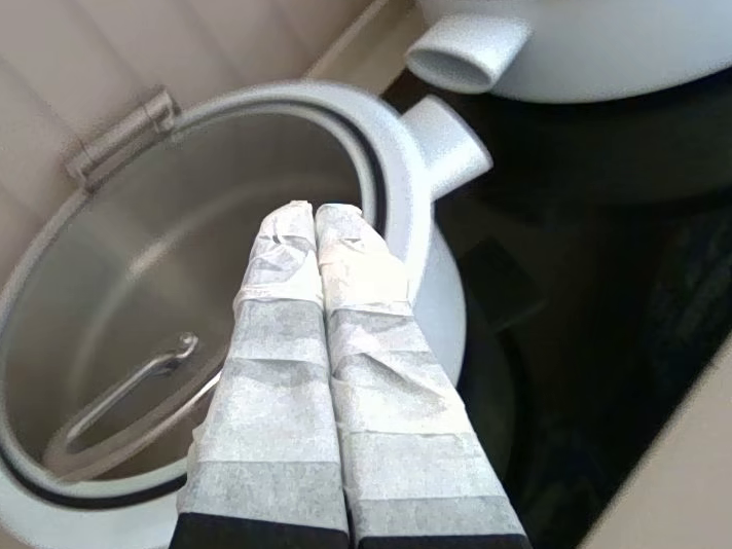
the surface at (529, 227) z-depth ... 47 centimeters
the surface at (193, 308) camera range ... 55 centimeters
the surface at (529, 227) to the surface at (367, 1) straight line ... 36 centimeters
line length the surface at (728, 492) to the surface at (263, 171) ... 37 centimeters
